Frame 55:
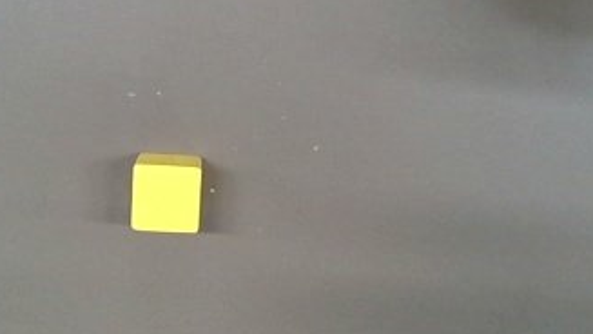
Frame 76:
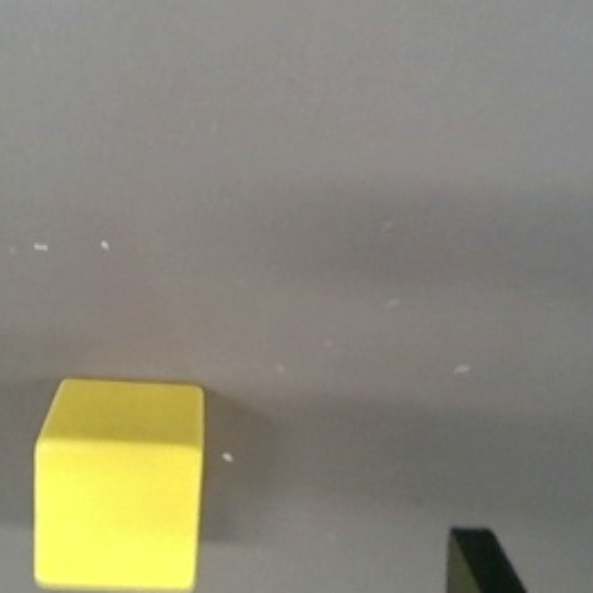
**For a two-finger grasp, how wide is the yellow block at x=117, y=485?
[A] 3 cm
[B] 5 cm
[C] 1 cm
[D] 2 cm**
[B]

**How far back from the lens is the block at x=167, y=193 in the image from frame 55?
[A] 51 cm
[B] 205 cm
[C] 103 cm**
[A]

